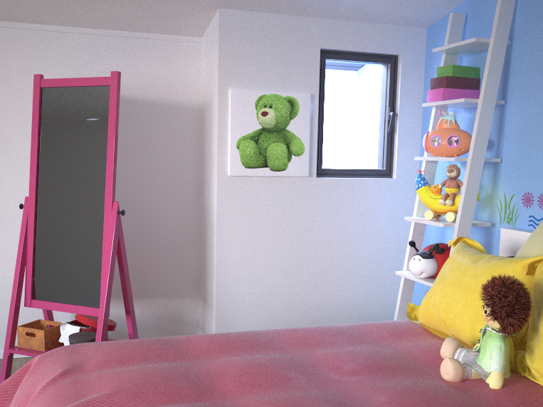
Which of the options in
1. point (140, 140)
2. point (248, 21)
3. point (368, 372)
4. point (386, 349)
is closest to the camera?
point (368, 372)

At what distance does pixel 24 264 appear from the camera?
3.06 metres

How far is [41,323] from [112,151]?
0.97 m

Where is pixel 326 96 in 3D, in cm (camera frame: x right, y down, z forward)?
(30, -59, 352)

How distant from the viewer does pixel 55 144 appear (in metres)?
3.04

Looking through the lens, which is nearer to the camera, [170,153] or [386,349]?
[386,349]

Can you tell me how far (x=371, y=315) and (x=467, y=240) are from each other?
3.95ft

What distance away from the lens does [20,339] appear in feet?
9.81

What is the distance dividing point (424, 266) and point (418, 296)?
0.73 meters

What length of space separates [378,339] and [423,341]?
6.3 inches

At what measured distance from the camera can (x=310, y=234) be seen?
3485 mm

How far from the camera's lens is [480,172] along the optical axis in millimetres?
2952

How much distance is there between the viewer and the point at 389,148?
12.0 feet

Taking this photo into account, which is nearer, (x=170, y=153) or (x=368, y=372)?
(x=368, y=372)

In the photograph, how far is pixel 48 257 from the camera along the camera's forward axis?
3.03 meters

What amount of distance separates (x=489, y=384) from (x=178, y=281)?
86.1 inches

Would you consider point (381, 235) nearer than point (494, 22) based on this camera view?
No

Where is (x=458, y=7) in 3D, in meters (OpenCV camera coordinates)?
(0.97, -1.02, 3.36)

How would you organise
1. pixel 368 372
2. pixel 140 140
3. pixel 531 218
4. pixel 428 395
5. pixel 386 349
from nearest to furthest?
pixel 428 395
pixel 368 372
pixel 386 349
pixel 531 218
pixel 140 140

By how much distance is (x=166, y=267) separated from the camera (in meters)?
3.60

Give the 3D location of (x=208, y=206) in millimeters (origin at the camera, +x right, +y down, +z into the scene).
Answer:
(-349, 18, 3461)

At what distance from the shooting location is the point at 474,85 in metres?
3.17

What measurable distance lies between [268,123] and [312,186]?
429 mm
